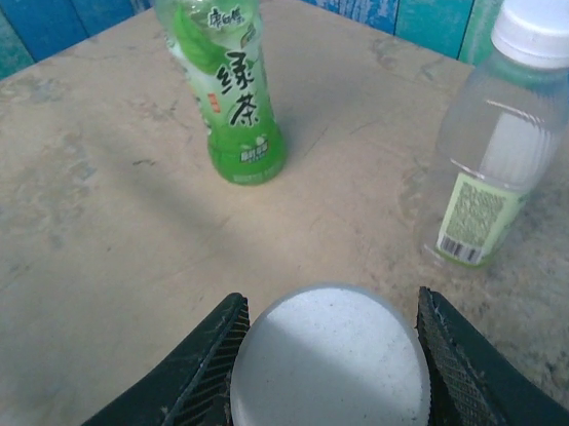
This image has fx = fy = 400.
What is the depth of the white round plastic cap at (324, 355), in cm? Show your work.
Physical size ≈ 3.6 cm
Opposite edges: (238, 355), (423, 355)
Size in the image = 423 - 238 = 185 px
Distance = focal length × physical size / size in the image = 400 × 3.6 / 185 = 7.8 cm
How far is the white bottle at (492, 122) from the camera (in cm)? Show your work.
Physical size ≈ 5.7 cm
Opposite edges: (454, 103), (554, 153)
Size in the image = √((554 - 454)² + (153 - 103)²) = 112 px
Distance = focal length × physical size / size in the image = 400 × 5.7 / 112 = 20.4 cm
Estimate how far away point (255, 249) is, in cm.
32.5
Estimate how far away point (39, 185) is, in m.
0.375
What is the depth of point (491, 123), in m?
0.196
